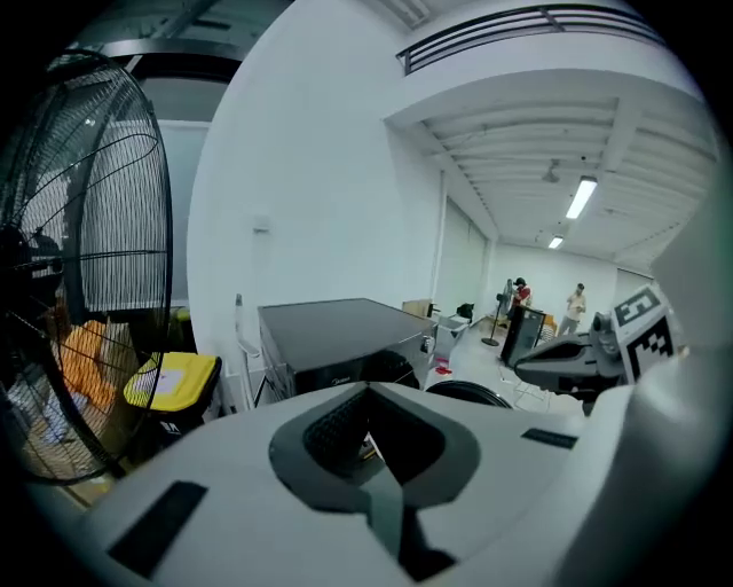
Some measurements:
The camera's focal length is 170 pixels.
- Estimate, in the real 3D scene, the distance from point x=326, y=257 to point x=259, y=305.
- Roughly 52.2 centimetres.
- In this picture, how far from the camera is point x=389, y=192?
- 139.7 centimetres, roughly.
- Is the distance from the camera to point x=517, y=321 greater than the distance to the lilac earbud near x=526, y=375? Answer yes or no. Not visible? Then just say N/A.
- N/A
